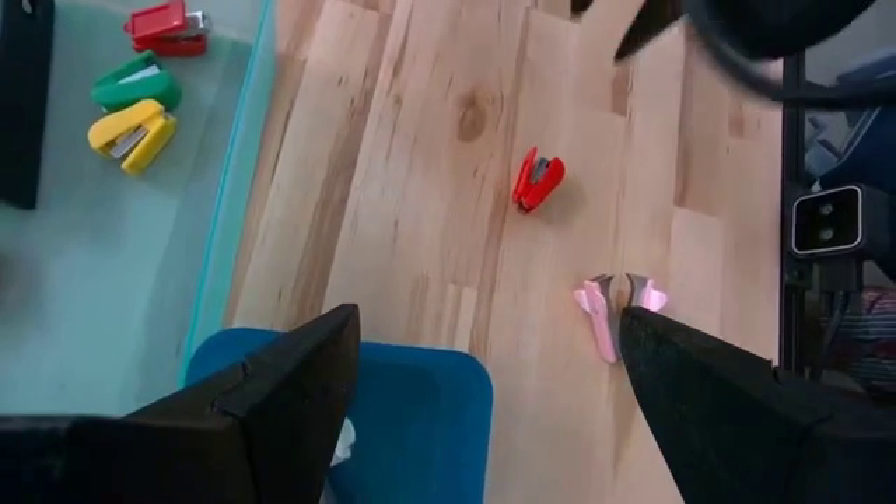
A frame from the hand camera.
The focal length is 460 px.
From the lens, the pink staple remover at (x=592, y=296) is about 11.2 inches away.
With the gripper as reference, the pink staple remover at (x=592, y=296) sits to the right.
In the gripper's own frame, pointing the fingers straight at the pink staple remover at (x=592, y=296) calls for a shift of 3.1 inches right and 2.5 inches down.
